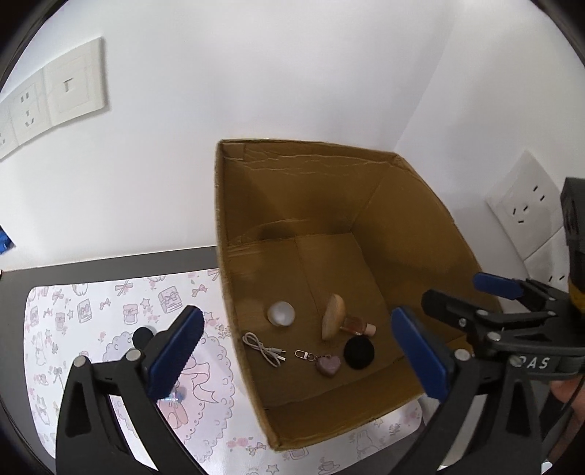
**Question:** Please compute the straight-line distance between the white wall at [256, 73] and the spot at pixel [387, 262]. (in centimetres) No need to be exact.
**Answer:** 34 cm

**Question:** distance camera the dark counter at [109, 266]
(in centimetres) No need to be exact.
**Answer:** 31 cm

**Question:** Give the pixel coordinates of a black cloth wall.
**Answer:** I don't see any black cloth wall in this image.

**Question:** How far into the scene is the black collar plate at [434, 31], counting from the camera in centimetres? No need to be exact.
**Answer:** I can't spot any black collar plate.

